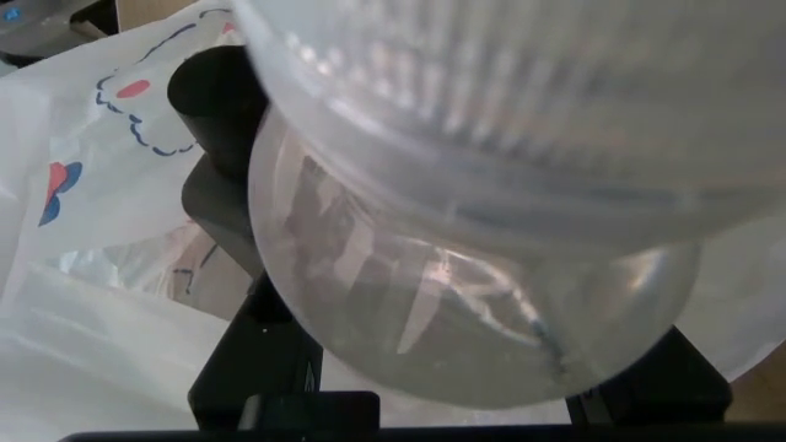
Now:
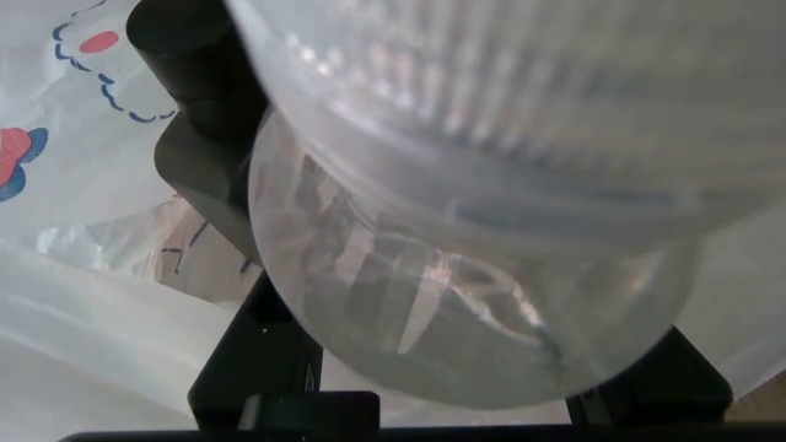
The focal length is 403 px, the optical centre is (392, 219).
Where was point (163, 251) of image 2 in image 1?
[175, 271]
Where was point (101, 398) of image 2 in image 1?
[116, 406]
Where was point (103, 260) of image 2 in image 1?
[119, 279]
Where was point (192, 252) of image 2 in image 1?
[202, 273]
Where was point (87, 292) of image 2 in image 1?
[105, 308]
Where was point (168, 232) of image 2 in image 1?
[179, 253]
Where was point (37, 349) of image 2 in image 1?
[59, 360]
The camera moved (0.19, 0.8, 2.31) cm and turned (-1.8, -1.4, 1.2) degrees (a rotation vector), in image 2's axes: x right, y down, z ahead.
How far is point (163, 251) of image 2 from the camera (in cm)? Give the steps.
In image 1: (175, 271)
Lens distortion: small
With the camera's turn undone = (175, 271) rotated by (1.8, 1.4, -1.2) degrees = (189, 262)
Parallax in x = 189 - 163 = 26 px
Pixels from centre = 189 - 392 = -203 px
Depth = (focal length × move right - pixels from centre × move ahead) / parallax = (403 × 0.19 - (-203) × 2.31) / 26 = (76.57 - (-468.93)) / 26 = 545.5 / 26 = 21.0 cm
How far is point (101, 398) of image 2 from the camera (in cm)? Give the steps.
In image 1: (116, 406)
Lens distortion: small
With the camera's turn undone = (116, 406) rotated by (1.8, 1.4, -1.2) degrees = (138, 393)
Parallax in x = 138 - 101 = 37 px
Pixels from centre = 138 - 392 = -254 px
Depth = (focal length × move right - pixels from centre × move ahead) / parallax = (403 × 0.19 - (-254) × 2.31) / 37 = (76.57 - (-586.74)) / 37 = 663.31 / 37 = 17.9 cm
